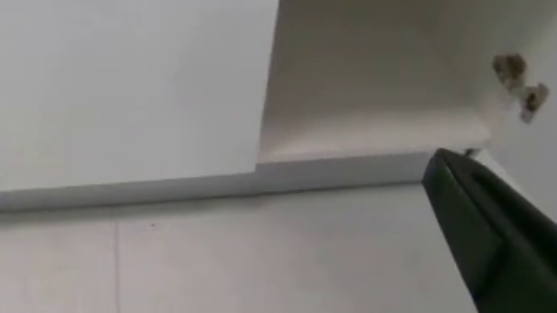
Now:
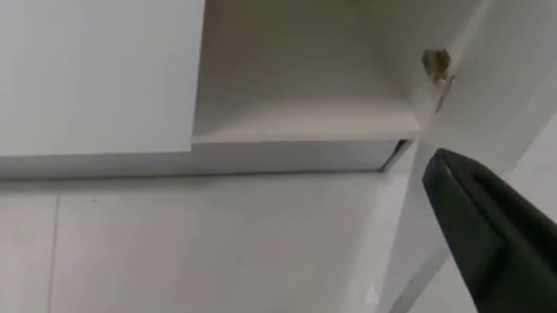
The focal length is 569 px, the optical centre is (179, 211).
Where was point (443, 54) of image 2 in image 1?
[516, 59]
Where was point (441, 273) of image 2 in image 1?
hidden
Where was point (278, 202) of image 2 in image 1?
[343, 219]
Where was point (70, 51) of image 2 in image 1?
[134, 78]
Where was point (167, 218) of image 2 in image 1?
[230, 240]
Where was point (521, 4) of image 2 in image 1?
out of view
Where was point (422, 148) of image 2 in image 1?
[495, 157]
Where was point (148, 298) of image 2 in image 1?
out of view
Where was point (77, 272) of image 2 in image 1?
[143, 302]
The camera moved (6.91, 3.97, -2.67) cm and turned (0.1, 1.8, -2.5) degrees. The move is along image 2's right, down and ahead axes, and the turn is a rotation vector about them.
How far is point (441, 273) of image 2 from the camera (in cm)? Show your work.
In image 1: hidden, so can't triangulate
Estimated depth ≈ 87.9 cm
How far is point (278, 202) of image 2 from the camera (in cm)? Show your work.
In image 1: (343, 219)
Lens distortion: small
With the camera's turn undone = (343, 219) rotated by (-0.1, -1.8, 2.5) degrees = (323, 227)
Disparity in x = 323 - 278 = 45 px
Pixels from centre = 323 - 179 = 144 px
Depth = (focal length * move right - pixels from centre * move ahead) / disparity = (569 * 6.91 - 144 * (-2.67)) / 45 = (3931.79 - (-384.48)) / 45 = 4316.27 / 45 = 95.9 cm
